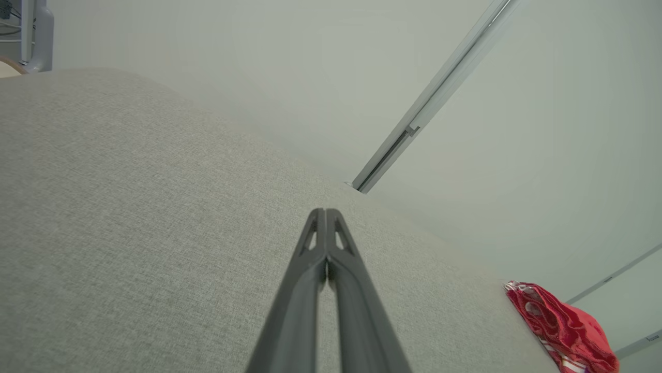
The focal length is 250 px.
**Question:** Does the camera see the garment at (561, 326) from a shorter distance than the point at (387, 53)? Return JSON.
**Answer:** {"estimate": true}

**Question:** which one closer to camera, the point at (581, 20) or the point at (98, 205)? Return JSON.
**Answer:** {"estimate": "point at (98, 205)"}

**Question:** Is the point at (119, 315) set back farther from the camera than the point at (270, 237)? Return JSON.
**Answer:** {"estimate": false}

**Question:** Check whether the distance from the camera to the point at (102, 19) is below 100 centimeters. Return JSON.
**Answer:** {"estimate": true}

